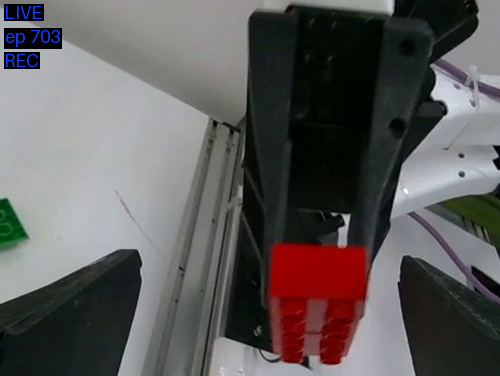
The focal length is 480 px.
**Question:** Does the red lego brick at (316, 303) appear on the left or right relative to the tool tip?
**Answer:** right

